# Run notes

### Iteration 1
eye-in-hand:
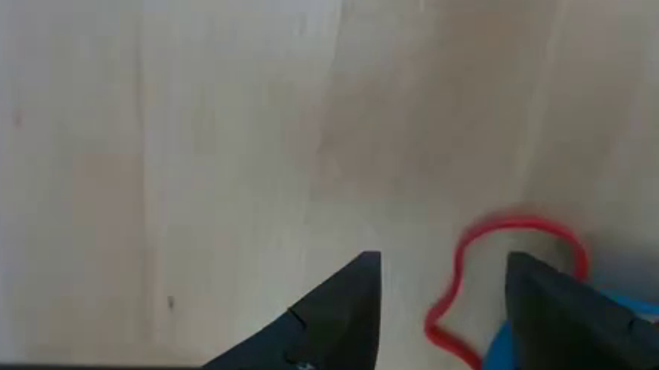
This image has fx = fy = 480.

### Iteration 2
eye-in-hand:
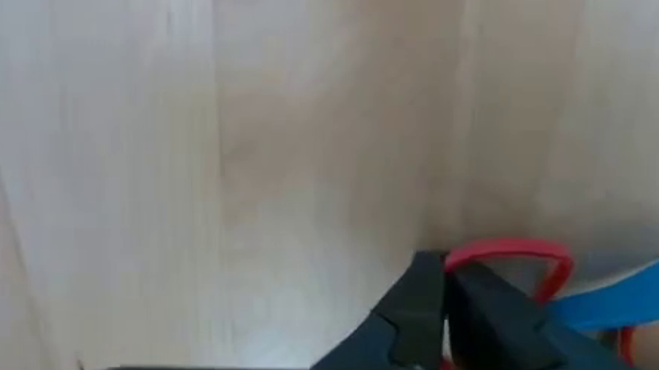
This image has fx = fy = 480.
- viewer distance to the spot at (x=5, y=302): 5.0 in
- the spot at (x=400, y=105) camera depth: 3.8 in
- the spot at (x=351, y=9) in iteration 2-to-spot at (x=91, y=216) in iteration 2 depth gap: 1.0 in
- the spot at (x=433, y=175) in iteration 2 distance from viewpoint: 4.0 in
